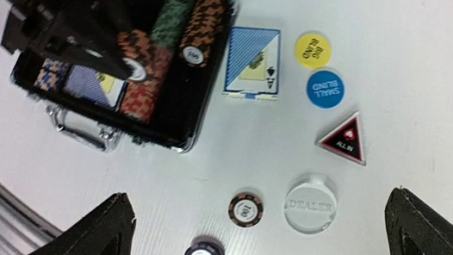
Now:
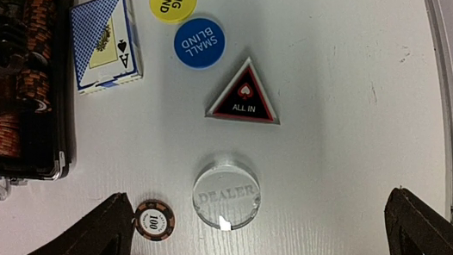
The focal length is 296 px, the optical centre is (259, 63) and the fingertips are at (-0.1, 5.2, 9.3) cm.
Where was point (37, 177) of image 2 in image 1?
[164, 145]
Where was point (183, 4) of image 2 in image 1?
[321, 57]
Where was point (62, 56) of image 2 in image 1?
[215, 60]
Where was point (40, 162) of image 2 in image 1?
[175, 134]
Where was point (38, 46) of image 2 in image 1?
[202, 45]
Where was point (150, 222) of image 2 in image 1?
[243, 210]
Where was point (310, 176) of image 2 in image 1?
[374, 210]
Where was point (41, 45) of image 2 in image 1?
[205, 46]
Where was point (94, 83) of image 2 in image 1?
[239, 90]
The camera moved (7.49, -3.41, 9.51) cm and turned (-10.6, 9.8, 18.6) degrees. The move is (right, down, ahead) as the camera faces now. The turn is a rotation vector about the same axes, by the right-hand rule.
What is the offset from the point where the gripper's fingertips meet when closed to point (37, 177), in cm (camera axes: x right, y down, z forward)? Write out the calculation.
Match in image 1: (164, 145)
Lens distortion: too large to triangulate
Depth by eye: about 20.4 cm
Right of the camera: about -20.3 cm
Down from the camera: about 10.5 cm
From the fingertips = (right, down, depth) - fingertips = (-20.3, 10.5, 20.4) - (-0.1, 5.2, 9.3) = (-20.2, 5.3, 11.1) cm
Is that point where the fingertips would close? no
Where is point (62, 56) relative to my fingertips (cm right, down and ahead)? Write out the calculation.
Match in image 1: (215, 60)
Lens distortion: too large to triangulate
Depth by eye: about 24.6 cm
Right of the camera: about -19.3 cm
Down from the camera: about -0.7 cm
From the fingertips = (right, down, depth) - fingertips = (-19.3, -0.7, 24.6) - (-0.1, 5.2, 9.3) = (-19.2, -5.9, 15.3) cm
Is that point where the fingertips would close? no
